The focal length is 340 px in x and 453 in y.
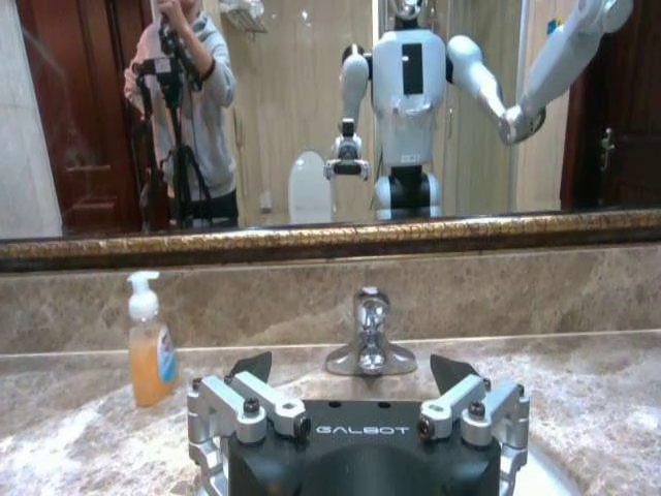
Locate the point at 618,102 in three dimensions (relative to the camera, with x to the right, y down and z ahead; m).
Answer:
(1.146, -0.448, 1.354)

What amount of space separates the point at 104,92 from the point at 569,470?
7.242ft

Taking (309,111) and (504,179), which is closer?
(504,179)

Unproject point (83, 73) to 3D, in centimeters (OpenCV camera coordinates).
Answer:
(-132.0, -69.5, 175.6)

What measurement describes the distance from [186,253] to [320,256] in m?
0.233

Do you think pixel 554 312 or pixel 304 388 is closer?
pixel 304 388

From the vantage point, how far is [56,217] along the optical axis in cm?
124.6

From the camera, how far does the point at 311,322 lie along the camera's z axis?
60.9 cm

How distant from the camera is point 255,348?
0.615 metres

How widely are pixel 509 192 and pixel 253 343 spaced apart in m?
1.947

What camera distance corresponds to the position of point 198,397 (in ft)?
0.455

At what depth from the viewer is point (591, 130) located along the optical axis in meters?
1.494

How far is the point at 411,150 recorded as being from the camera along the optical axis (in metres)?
0.813

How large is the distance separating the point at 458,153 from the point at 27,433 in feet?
8.621

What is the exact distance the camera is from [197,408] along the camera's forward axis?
0.139 m

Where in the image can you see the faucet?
(371, 337)

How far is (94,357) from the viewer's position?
0.624m

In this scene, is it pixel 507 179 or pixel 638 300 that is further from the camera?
pixel 507 179
